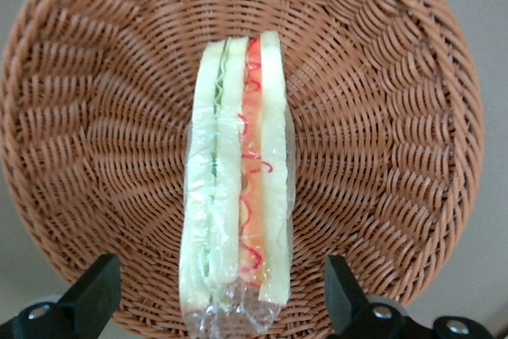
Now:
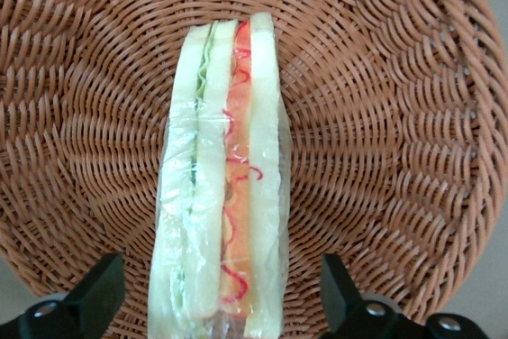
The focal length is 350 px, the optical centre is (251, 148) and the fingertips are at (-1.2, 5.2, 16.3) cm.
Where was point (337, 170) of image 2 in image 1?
[334, 168]
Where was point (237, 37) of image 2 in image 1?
[248, 52]
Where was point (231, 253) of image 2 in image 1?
[248, 231]
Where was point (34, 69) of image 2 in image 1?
[68, 78]
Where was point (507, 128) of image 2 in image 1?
[478, 131]
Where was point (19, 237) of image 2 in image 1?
[51, 227]
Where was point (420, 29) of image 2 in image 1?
[405, 46]
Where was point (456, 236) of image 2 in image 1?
[437, 224]
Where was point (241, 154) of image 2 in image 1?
[255, 151]
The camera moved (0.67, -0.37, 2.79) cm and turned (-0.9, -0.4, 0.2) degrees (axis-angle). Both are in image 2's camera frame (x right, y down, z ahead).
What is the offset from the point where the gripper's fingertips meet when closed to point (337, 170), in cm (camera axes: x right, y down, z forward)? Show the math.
Same point in image 1: (334, 168)
Lens distortion: small
Corrected for the turn = (334, 168) rotated by (0.9, 0.4, -0.2) degrees = (337, 162)
Disparity in y = 162 - 170 = -8 px, too small to triangulate
Depth by eye ~ 21.8 cm
Right of the camera = (x - centre x) * depth / focal length = (337 - 251) * 21.8 / 350 = 5.4 cm
Down from the camera = (y - centre y) * depth / focal length = (170 - 148) * 21.8 / 350 = 1.4 cm
From the fingertips = (right, down, depth) - fingertips = (5.4, 1.4, 21.8) - (-1.2, 5.2, 16.3) = (6.6, -3.8, 5.5) cm
Between the fingers? no
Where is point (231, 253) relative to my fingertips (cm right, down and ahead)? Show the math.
Same point in image 1: (248, 231)
Lens distortion: small
Corrected for the turn = (248, 231) rotated by (0.9, 0.4, -0.2) degrees = (251, 225)
Disparity in y = 225 - 253 = -28 px
Pixels from centre = 225 - 148 = 77 px
Depth = (focal length * move down - pixels from centre * move ahead) / disparity = (350 * (-0.37) - 77 * 2.79) / (-28) = (-129.5 - 214.83) / (-28) = -344.33 / (-28) = 12.3 cm
Right of the camera = (x - centre x) * depth / focal length = (231 - 251) * 12.3 / 350 = -0.7 cm
Down from the camera = (y - centre y) * depth / focal length = (253 - 148) * 12.3 / 350 = 3.7 cm
From the fingertips = (right, down, depth) - fingertips = (-0.7, 3.7, 12.3) - (-1.2, 5.2, 16.3) = (0.5, -1.5, -4.0) cm
Between the fingers? no
